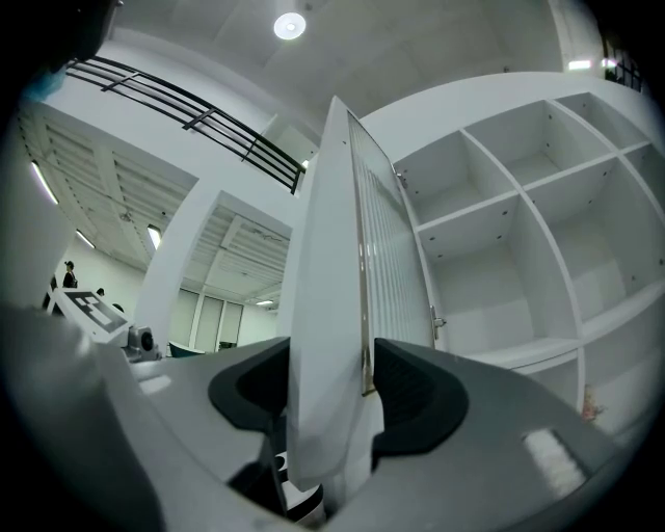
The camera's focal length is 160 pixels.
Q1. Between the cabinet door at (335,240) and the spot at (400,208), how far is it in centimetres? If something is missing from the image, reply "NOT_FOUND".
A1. 26.6

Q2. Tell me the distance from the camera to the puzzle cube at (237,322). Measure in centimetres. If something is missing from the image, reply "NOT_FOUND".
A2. NOT_FOUND

